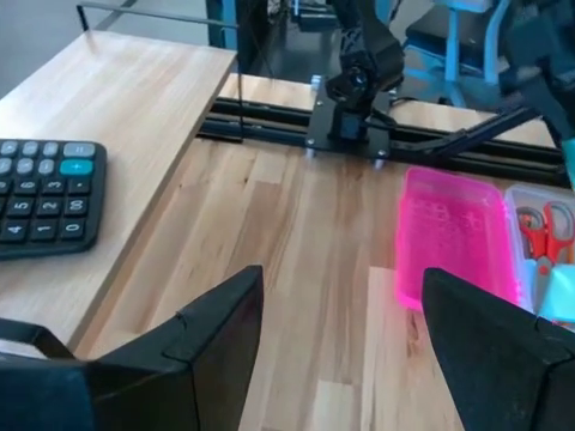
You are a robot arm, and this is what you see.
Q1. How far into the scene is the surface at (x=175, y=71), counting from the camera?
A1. About 47.3 centimeters.

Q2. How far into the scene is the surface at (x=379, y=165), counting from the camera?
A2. About 59.4 centimeters.

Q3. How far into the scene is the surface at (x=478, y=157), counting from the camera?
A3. About 60.1 centimeters.

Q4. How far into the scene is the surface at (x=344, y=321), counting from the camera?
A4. About 42.1 centimeters.

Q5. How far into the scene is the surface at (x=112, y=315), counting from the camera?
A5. About 42.1 centimeters.

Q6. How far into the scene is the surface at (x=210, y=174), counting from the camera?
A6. About 57.5 centimeters.

